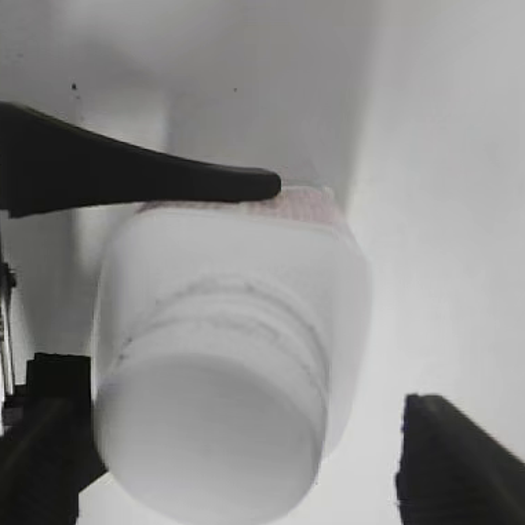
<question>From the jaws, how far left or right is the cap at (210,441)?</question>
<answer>0.5 cm left</answer>
